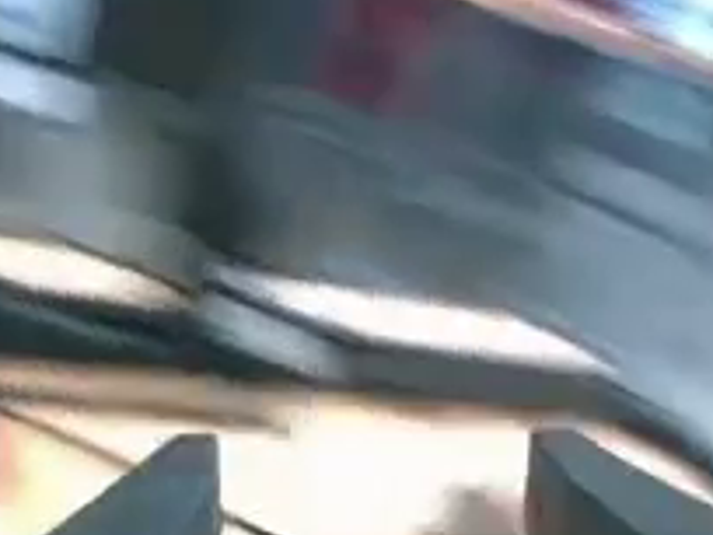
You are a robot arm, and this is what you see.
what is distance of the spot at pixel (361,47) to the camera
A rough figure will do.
342 cm, roughly.
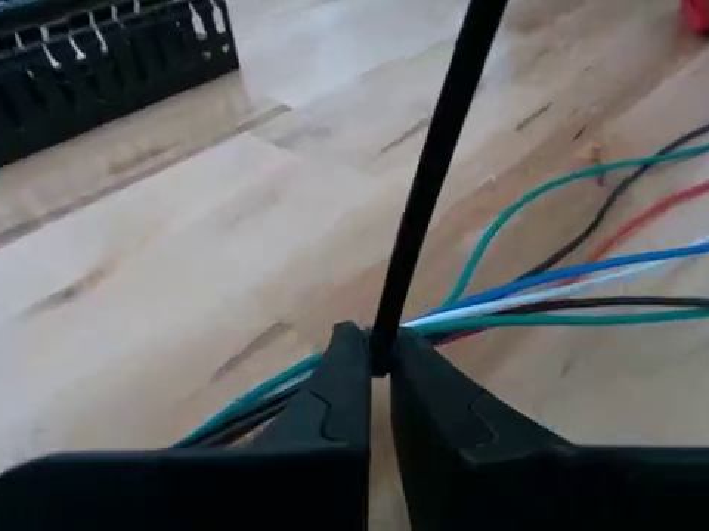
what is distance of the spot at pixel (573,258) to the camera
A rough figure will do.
16 cm, roughly.
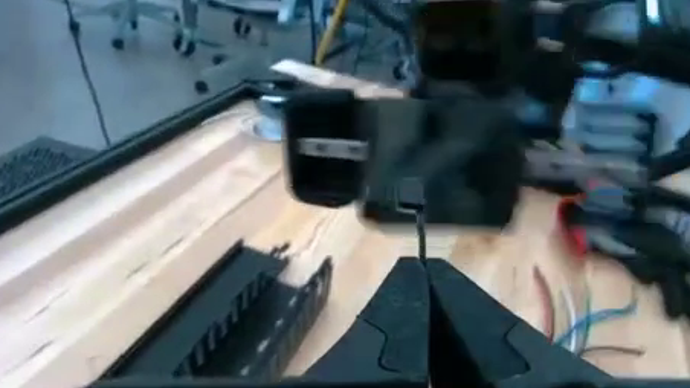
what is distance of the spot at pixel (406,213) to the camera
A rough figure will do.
22 cm, roughly.
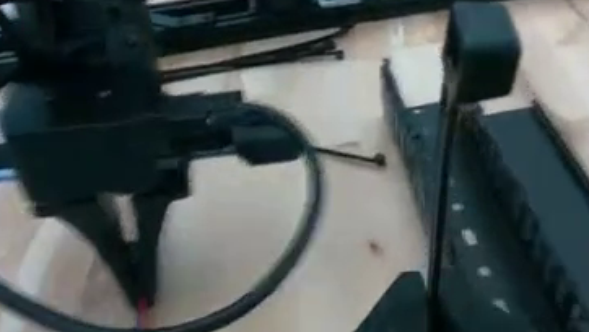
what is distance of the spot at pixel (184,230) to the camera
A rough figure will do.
34 cm, roughly.
